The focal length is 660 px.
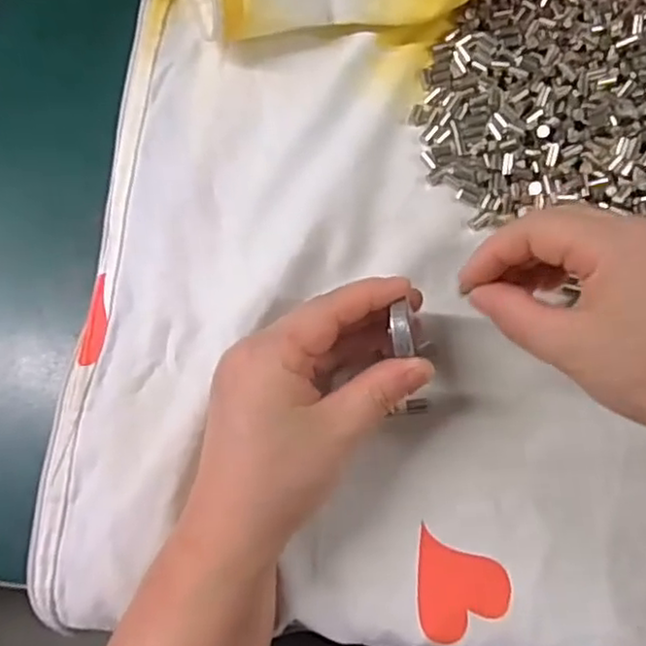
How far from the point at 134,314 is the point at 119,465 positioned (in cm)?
7.4

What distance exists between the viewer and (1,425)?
33.4 centimetres

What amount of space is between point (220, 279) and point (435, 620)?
0.615 ft

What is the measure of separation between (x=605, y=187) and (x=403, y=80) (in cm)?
12.4

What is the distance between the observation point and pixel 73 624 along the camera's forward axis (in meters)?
0.321

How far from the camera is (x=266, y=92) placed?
366 mm

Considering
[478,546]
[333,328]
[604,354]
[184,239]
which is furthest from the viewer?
[184,239]

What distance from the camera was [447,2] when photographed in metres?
0.356

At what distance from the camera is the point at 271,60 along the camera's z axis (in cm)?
37.0

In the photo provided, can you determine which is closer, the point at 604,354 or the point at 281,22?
the point at 604,354

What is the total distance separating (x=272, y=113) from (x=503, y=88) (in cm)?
12.8

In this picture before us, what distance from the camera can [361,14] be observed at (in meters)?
0.359

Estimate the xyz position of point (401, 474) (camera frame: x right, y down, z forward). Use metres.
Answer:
(0.038, 0.071, 0.322)

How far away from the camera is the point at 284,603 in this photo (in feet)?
1.004

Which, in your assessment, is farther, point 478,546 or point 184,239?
point 184,239

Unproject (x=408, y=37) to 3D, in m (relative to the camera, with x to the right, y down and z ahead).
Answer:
(0.050, -0.166, 0.373)

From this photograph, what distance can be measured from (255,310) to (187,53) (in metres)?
0.162

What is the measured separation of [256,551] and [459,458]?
4.31 inches

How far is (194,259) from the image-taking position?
338mm

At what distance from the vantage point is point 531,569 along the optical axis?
307 millimetres

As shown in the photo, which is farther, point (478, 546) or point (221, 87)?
point (221, 87)

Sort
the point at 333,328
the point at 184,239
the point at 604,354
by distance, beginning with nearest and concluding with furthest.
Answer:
the point at 604,354, the point at 333,328, the point at 184,239

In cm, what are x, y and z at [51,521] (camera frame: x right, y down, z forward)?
(-12.6, 9.1, 31.6)
